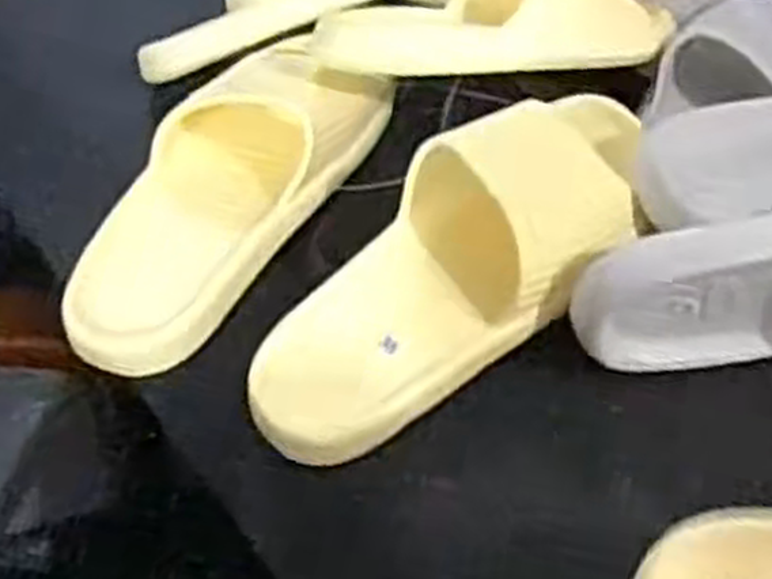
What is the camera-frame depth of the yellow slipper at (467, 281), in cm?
55.2
